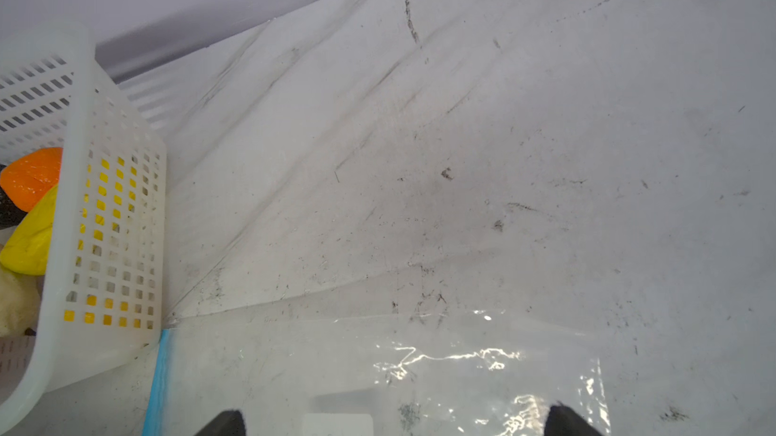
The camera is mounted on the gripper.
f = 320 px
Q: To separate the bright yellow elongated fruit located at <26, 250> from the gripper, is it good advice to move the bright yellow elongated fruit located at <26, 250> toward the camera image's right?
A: No
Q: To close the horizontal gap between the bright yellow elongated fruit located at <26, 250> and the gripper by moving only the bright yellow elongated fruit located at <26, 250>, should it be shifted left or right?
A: Right
